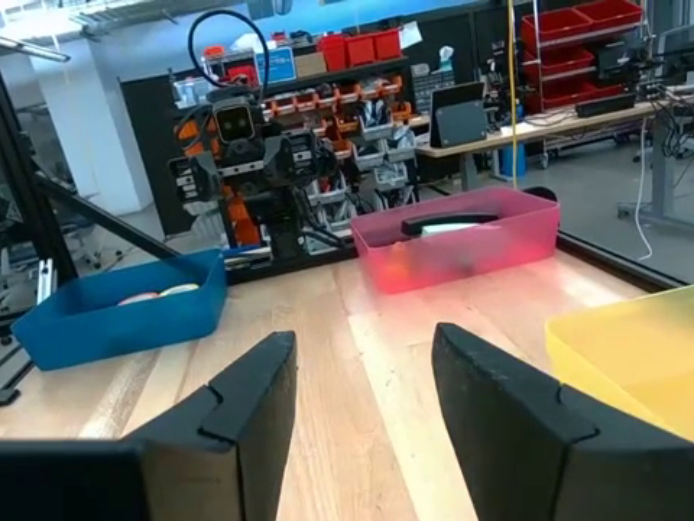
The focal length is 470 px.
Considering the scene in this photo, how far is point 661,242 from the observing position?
104.88 inches

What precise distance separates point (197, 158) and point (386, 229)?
31.8 centimetres

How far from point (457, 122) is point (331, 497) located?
2156mm

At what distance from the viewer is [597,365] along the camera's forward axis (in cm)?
36.2

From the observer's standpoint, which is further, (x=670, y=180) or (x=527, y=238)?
(x=670, y=180)

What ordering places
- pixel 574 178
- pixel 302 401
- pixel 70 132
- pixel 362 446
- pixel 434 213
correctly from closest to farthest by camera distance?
pixel 362 446
pixel 302 401
pixel 434 213
pixel 574 178
pixel 70 132

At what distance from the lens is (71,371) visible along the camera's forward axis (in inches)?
22.15

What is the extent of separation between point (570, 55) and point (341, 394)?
520.1cm

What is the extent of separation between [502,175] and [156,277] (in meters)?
3.738

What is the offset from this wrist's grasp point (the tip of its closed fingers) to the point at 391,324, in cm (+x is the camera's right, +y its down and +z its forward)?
(4.5, 5.3, 42.2)

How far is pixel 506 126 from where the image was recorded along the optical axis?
243.0 centimetres

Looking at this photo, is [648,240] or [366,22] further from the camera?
[366,22]

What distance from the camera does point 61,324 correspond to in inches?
21.71

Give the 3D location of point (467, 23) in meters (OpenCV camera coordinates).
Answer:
(1.151, -2.270, 4.550)

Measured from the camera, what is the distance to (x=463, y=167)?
8.387 ft

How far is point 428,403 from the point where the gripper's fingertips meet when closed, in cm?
30.5

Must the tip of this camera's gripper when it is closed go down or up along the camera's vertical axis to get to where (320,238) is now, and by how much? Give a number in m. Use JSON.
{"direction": "up", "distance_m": 0.057}

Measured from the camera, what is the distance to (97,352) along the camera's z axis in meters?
0.573

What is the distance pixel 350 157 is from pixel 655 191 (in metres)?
1.841

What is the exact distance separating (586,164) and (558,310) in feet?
15.667

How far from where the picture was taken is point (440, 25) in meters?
4.541

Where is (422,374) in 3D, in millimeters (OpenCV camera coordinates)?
(69, 104, 432)

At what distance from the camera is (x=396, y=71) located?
7.308ft

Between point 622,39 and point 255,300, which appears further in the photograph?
point 622,39

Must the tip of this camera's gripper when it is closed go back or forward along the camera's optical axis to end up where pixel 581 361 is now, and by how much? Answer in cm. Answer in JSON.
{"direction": "forward", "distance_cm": 19.1}

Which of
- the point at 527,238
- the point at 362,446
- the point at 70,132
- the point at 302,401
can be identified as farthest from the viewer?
the point at 70,132

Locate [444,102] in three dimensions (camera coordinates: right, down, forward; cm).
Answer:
(45.1, -73.8, 221.1)
